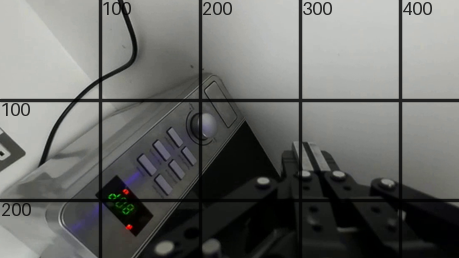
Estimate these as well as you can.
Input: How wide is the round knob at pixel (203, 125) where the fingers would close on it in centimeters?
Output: Approximately 3.2 cm
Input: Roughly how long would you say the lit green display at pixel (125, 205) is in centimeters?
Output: Approximately 5.2 cm
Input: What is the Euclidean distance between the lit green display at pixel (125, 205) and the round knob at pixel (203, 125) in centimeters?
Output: Approximately 11.5 cm
